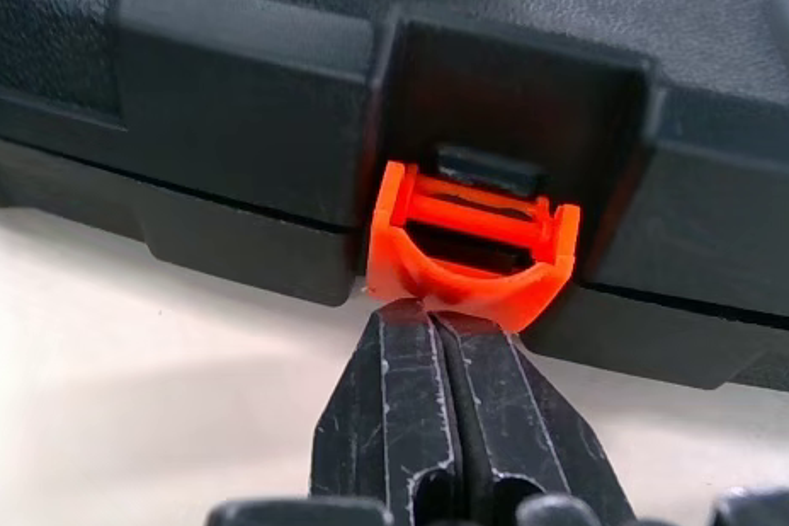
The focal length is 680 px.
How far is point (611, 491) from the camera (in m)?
0.061
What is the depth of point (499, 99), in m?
0.094
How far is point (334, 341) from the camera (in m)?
0.131
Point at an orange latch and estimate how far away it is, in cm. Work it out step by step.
Pixel: (417, 208)
Opposite edges: (373, 225), (571, 275)
Size in pixels = √((571 − 373)² + (275 − 225)²) = 204 px
Physical size ≈ 2.9 cm
Distance from the camera = focal length × physical size / size in pixels = 680 × 2.9 / 204 = 9.7 cm
